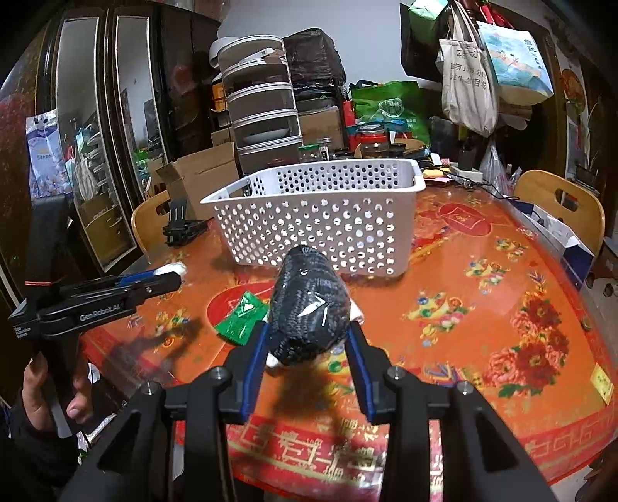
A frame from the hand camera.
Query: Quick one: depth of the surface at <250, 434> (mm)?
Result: 156
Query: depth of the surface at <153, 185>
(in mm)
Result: 1626
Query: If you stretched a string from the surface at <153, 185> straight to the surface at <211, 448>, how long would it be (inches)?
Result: 84.8
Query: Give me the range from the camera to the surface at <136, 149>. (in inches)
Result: 71.8
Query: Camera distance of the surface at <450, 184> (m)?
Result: 0.621
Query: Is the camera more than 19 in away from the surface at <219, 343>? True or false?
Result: false
